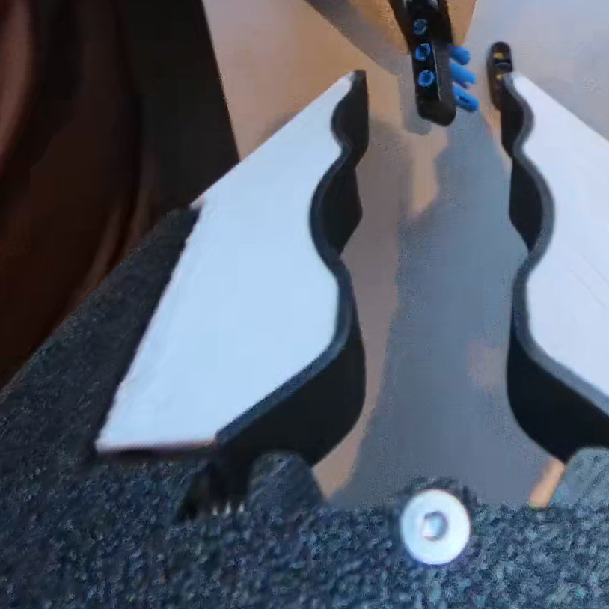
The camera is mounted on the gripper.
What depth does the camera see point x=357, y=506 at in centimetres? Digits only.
20.2
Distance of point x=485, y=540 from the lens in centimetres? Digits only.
5.6
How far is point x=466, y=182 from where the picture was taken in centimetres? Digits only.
19.0
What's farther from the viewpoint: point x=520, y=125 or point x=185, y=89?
point x=185, y=89
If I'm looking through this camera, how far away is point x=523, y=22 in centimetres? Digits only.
18.5
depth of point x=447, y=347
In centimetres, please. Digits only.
19.2
